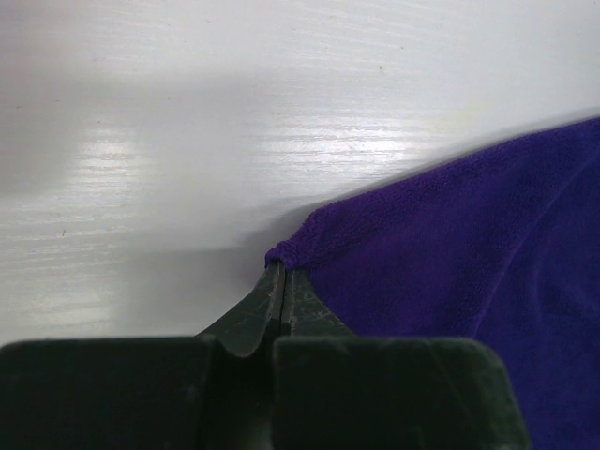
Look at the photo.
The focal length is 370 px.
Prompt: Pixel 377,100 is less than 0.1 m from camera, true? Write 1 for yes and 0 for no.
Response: 0

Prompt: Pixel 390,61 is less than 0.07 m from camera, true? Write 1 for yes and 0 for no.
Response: 0

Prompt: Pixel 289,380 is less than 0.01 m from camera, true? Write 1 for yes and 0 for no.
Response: 0

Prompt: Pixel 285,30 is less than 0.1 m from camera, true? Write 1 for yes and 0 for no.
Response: 0

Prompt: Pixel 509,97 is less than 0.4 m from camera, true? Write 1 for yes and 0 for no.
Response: 1

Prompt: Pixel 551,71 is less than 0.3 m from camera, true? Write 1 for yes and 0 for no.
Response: 1

